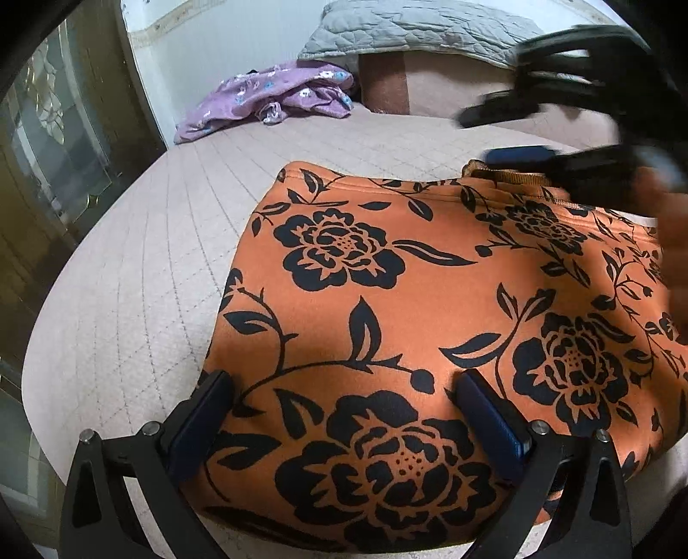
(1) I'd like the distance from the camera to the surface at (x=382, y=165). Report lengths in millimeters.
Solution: 262
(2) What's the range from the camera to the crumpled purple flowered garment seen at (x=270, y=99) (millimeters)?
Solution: 376
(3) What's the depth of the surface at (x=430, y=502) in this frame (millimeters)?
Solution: 81
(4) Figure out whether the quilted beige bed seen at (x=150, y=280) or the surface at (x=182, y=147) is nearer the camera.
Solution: quilted beige bed seen at (x=150, y=280)
